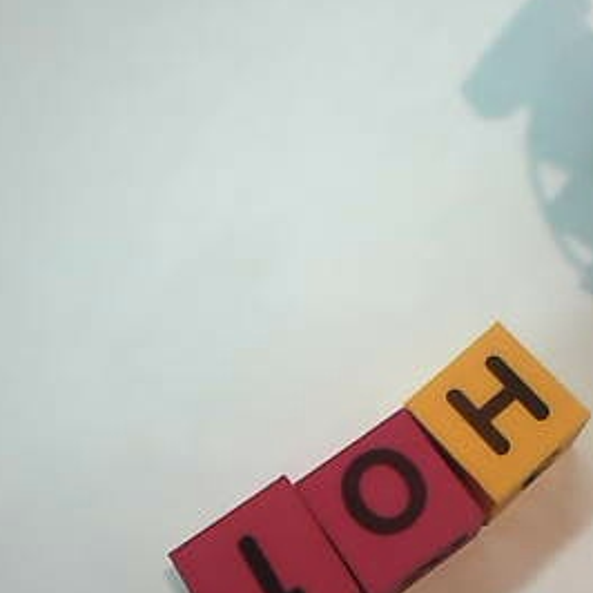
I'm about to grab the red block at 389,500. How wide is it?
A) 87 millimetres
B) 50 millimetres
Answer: B
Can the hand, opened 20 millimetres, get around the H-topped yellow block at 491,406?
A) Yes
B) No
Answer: B
